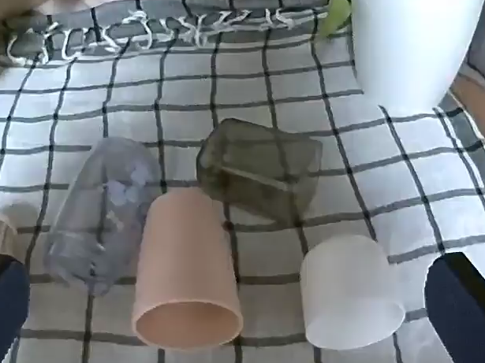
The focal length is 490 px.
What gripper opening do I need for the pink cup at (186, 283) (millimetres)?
About 66 mm, judging by the image.
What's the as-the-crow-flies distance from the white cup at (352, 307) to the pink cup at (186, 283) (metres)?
About 0.107 m.
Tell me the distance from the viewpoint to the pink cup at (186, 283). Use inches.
Roughly 11.6 in from the viewpoint.
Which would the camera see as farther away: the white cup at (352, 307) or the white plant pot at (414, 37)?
The white plant pot, I'd say.
